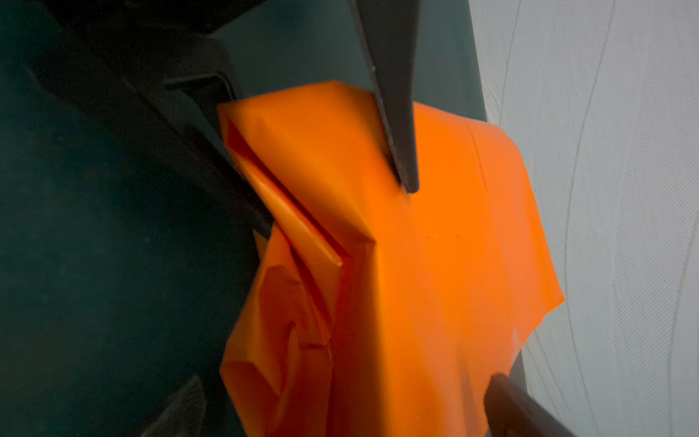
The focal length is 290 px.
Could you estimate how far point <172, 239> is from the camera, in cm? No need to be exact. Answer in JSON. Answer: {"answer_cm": 12}
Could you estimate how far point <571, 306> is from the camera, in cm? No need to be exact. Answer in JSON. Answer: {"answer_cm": 40}
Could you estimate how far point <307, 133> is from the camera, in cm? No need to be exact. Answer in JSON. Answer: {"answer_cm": 9}
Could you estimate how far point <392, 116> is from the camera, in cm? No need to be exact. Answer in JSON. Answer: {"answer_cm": 9}
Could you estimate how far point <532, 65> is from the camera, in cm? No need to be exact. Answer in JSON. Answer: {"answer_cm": 45}
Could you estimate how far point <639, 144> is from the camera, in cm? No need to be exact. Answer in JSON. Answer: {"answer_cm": 37}
